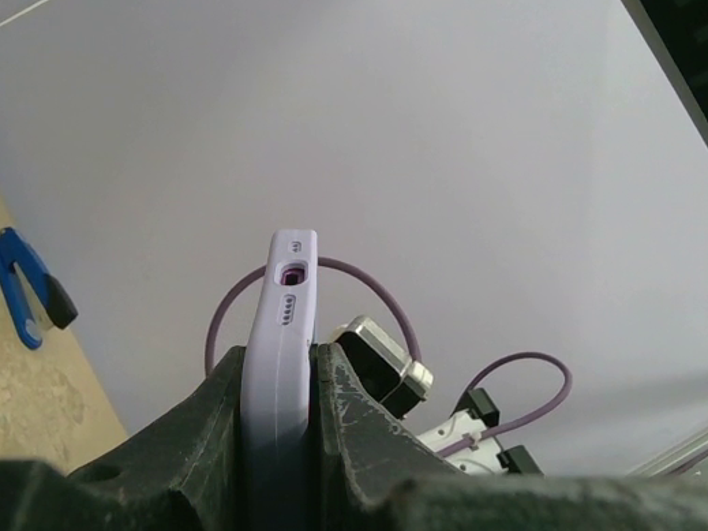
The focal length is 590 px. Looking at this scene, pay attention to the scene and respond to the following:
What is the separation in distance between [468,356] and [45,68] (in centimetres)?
74.2

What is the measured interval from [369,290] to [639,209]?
1.334ft

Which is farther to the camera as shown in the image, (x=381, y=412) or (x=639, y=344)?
(x=639, y=344)

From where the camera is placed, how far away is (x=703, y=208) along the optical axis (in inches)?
34.21

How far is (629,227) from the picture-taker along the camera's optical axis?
86.3 cm

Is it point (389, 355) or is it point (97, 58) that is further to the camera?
point (97, 58)

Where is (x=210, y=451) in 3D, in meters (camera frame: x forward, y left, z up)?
(0.080, 0.020, -0.025)

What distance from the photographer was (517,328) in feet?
2.80

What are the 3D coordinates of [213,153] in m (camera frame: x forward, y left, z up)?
(0.833, 0.203, 0.161)

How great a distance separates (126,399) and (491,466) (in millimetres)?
526

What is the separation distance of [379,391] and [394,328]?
20.69 inches

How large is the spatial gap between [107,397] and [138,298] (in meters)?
0.14

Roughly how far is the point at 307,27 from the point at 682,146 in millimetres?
570

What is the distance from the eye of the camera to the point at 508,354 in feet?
2.79

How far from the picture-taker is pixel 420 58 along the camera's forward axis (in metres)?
0.85

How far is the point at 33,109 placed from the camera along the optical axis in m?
0.82

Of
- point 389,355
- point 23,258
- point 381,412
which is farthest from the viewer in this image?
point 23,258

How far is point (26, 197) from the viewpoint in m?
0.81

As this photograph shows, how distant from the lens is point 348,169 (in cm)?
84.3

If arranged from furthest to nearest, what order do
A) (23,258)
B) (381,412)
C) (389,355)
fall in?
(23,258) → (389,355) → (381,412)

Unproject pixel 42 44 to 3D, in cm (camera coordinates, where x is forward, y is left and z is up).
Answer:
(82.5, 45.7, 32.5)

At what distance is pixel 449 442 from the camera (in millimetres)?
507

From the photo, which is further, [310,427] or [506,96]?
[506,96]
